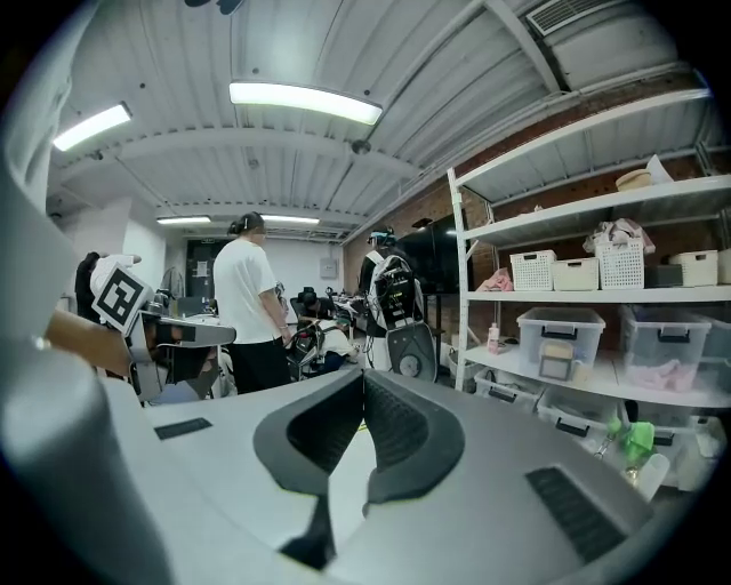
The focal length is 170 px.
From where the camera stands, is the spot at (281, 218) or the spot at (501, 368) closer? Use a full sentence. In the comparison between the spot at (281, 218) and the spot at (501, 368), the closer to the camera is the spot at (501, 368).
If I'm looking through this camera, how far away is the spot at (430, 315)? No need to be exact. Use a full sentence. Seen from the camera, the spot at (430, 315) lies at a depth of 223 cm.
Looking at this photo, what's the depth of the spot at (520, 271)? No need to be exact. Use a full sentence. The spot at (520, 271) sits 80 cm from the camera.
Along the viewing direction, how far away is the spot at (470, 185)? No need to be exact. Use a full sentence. Looking through the camera, the spot at (470, 185) is about 109 cm away.
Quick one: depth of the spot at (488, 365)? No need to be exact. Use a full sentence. The camera sees the spot at (488, 365) at a depth of 92 cm.
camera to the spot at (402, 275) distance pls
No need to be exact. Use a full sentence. The spot at (402, 275) appears at a camera distance of 104 cm.
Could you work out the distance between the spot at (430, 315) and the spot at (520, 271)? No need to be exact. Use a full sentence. The real-world distance between the spot at (430, 315) and the spot at (520, 271) is approximately 150 cm.
